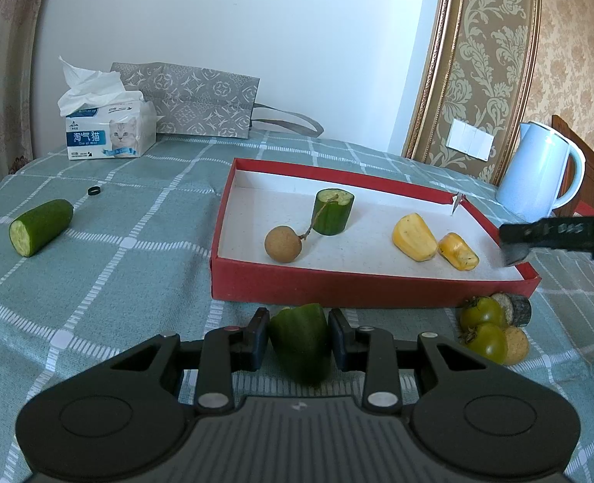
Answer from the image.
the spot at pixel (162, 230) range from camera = 23.4 centimeters.
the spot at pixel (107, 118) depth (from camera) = 32.1 centimeters.
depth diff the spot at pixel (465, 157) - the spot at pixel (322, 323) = 62.9 centimeters.
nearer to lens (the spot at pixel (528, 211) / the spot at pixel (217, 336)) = The spot at pixel (217, 336).
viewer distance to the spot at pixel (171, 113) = 44.4 centimeters.
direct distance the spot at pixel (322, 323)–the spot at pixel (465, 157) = 86.3 centimeters.
